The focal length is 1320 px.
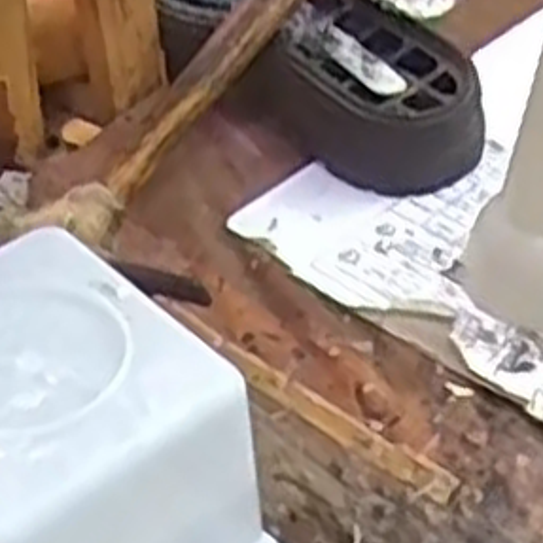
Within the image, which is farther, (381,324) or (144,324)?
(381,324)

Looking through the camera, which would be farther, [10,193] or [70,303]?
[10,193]

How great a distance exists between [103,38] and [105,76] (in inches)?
0.89

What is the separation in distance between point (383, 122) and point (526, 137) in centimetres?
9.2

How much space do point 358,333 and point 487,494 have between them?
97 mm

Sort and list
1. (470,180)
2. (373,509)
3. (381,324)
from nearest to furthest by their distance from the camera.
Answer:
(373,509)
(381,324)
(470,180)

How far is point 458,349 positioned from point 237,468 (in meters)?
0.167

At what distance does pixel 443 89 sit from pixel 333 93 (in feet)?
0.180

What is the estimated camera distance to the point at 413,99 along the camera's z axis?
64.0cm

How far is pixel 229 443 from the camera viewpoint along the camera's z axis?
0.411 metres

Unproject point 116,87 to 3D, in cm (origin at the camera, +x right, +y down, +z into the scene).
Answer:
(-8.0, -9.5, 67.9)

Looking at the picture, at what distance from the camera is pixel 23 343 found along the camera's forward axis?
41.1 cm

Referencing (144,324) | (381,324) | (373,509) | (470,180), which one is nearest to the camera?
(144,324)

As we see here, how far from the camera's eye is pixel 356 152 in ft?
2.107

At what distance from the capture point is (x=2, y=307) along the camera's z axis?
1.379ft

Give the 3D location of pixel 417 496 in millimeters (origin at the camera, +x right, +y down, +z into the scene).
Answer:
(55, 86, 509)

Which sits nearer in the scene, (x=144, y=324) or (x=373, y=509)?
(x=144, y=324)

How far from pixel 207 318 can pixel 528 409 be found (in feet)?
0.464

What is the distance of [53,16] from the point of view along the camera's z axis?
2.174 feet

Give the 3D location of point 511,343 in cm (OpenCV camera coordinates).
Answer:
(9.9, 3.0, 55.4)

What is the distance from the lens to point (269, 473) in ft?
1.694

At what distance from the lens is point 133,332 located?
41.1cm

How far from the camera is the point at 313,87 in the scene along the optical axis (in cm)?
64.0
